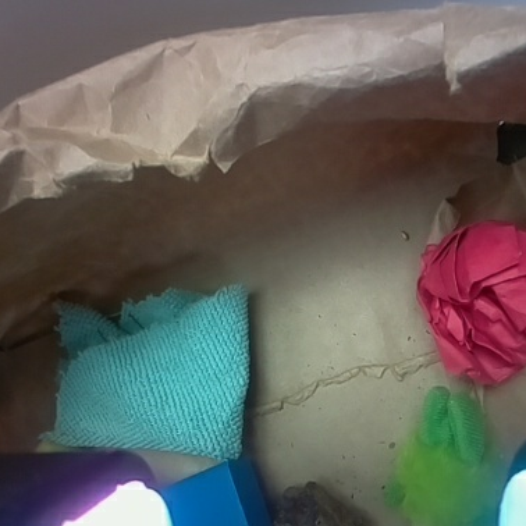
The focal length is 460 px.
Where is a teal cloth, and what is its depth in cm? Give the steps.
Pixel: (155, 380)
Edges: (67, 359), (248, 374)
Size in pixels = sqrt((248 - 67)^2 + (374 - 359)^2) = 182 px
Physical size ≈ 7.5 cm
Distance from the camera = focal length * physical size / size in pixels = 460 * 7.5 / 182 = 19.0 cm
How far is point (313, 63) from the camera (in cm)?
9.3
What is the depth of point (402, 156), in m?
0.196
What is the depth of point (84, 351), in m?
0.180
